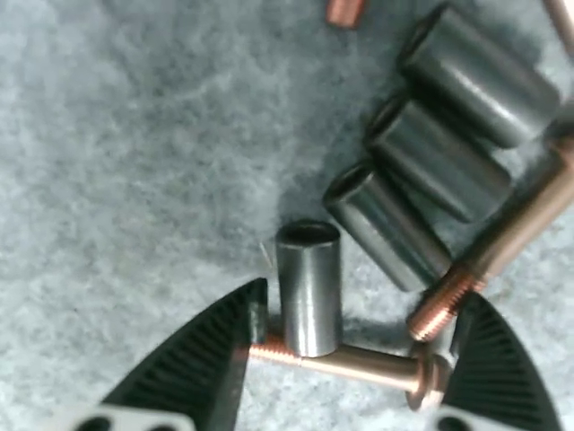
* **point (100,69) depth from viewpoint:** 9.5 centimetres
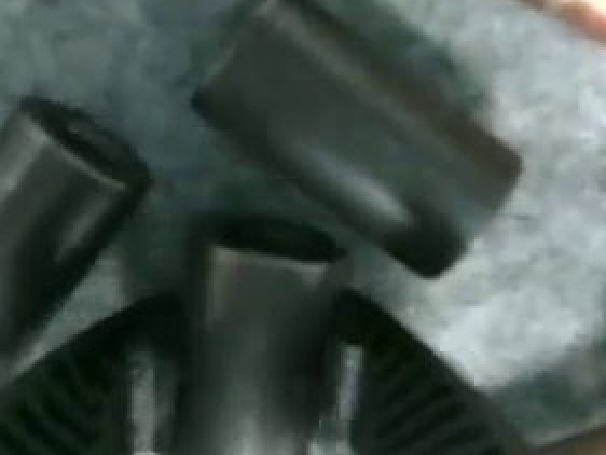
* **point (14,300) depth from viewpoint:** 10.6 centimetres
